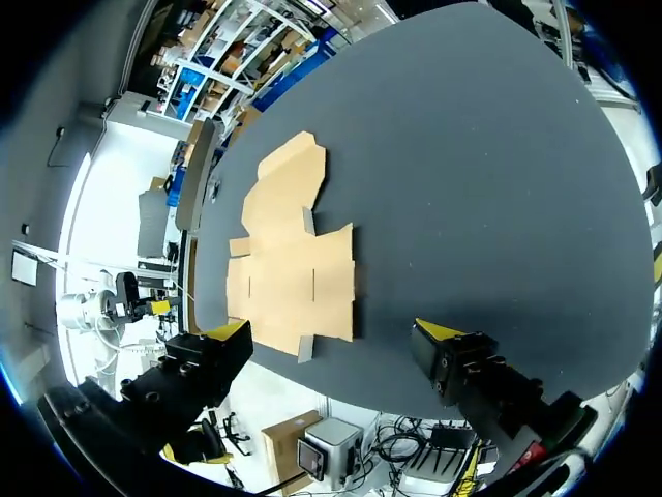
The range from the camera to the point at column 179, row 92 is 202.0 cm.
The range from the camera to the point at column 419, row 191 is 22.2 cm.
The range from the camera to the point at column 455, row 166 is 19.5 cm.
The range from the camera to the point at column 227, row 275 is 52.2 cm.
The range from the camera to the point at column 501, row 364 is 5.0 cm.
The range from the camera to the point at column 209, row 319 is 59.4 cm.
